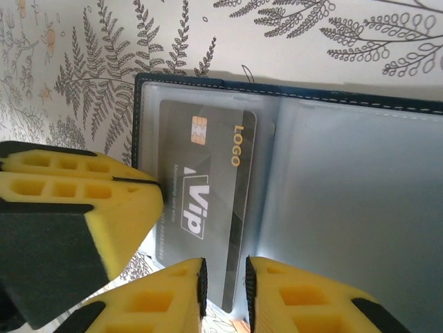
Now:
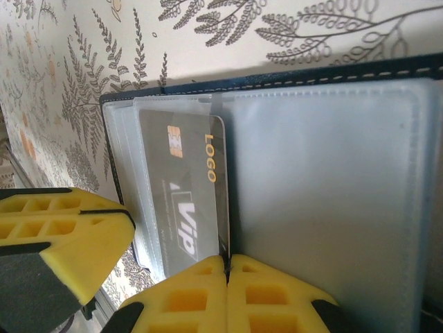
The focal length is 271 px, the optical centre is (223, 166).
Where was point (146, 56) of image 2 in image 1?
[190, 38]
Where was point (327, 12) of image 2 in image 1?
[391, 23]
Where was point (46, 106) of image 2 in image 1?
[30, 77]
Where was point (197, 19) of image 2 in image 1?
[259, 12]
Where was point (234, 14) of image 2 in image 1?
[300, 13]
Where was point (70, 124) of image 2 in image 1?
[64, 98]
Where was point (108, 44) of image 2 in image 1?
[141, 21]
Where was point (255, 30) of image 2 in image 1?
[320, 29]
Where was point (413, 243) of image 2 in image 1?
out of view
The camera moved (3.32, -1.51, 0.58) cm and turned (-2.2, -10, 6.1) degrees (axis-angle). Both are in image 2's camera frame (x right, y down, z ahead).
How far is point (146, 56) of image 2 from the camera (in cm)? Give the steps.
Same point in image 1: (190, 38)
Lens distortion: small
Corrected for the turn = (190, 38) rotated by (2.2, 10, -6.1) degrees = (223, 28)
Shift in x = 223 - 146 = 77 px
Pixels from centre = 223 - 223 = 0 px
Depth = (focal length * move right - pixels from centre * move ahead) / shift = (271 * 3.32 - 0 * 0.58) / 77 = (899.72 - 0) / 77 = 899.72 / 77 = 11.7 cm
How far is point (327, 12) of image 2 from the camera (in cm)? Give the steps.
Same point in image 1: (391, 23)
Lens distortion: small
Corrected for the turn = (391, 23) rotated by (2.2, 10, -6.1) degrees = (450, -34)
Shift in x = 450 - 327 = 123 px
Pixels from centre = 450 - 223 = 227 px
Depth = (focal length * move right - pixels from centre * move ahead) / shift = (271 * 3.32 - 227 * 0.58) / 123 = (899.72 - 131.66) / 123 = 768.06 / 123 = 6.2 cm
